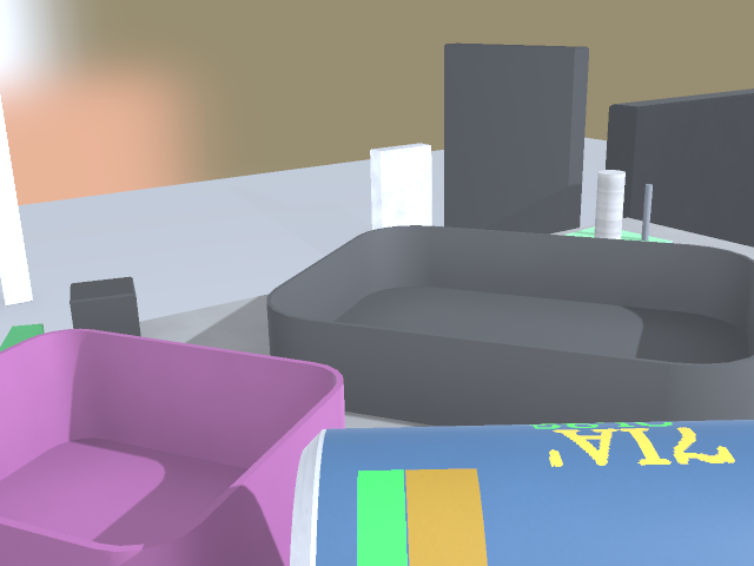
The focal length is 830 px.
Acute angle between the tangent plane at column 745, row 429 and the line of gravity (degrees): 80 degrees
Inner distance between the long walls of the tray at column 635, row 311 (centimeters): 15.8 cm
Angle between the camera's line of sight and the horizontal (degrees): 18 degrees
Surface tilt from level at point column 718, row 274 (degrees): 90 degrees
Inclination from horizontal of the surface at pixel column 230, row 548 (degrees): 90 degrees
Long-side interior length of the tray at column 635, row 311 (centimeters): 20.0 cm
